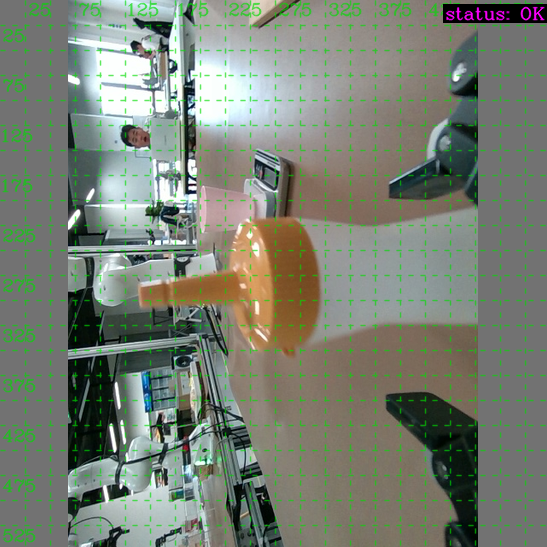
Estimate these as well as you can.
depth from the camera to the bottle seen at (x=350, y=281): 11.9 cm
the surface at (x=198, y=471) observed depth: 173.6 cm
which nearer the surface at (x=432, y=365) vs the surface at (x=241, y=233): The surface at (x=241, y=233)
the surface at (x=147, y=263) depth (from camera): 109.2 cm
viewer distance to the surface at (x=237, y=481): 132.1 cm
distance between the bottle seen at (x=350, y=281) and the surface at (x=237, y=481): 147.9 cm
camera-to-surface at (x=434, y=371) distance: 24.6 cm
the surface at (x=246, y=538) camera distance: 119.9 cm
